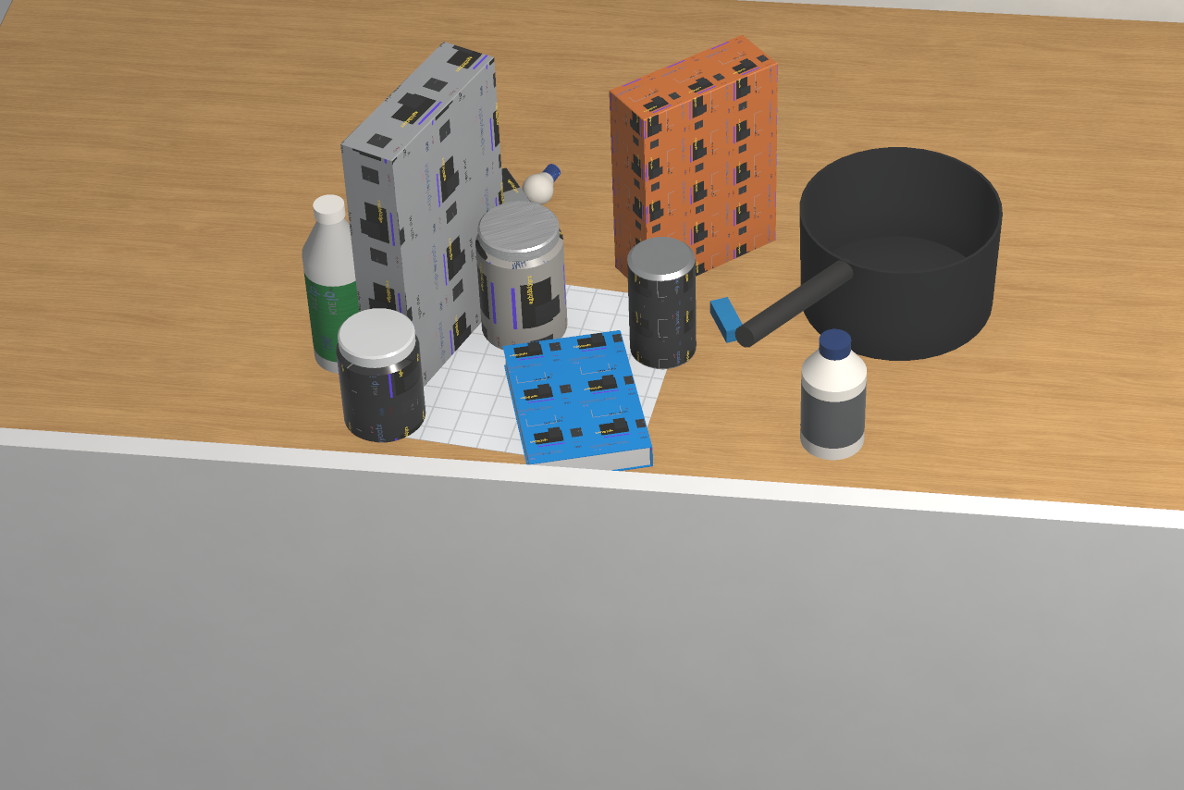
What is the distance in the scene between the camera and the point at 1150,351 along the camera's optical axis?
2.929 meters

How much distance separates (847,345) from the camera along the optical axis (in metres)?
2.759

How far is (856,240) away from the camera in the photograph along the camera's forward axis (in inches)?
120.64

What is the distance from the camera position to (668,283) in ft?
9.357

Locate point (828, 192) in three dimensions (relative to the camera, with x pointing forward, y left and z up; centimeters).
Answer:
(299.9, -23.9, 20.5)

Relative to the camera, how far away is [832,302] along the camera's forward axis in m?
2.917

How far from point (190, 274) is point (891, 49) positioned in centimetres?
83.5

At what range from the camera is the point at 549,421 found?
2842 mm

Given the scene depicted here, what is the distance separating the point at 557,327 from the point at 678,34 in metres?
0.547

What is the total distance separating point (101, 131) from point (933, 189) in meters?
0.921

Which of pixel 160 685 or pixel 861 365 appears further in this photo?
pixel 861 365

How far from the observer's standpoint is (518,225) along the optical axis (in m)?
2.893

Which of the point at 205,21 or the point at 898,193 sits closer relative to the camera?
the point at 898,193

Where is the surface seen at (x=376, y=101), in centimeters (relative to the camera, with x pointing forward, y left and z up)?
(327.7, 23.8, 32.5)

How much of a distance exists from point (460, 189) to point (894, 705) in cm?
71.9

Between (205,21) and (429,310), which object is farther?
(205,21)

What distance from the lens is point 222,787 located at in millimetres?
2637

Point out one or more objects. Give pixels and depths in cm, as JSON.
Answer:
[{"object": "book", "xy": [578, 403], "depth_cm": 285.9}, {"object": "jar", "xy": [380, 376], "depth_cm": 280.0}]
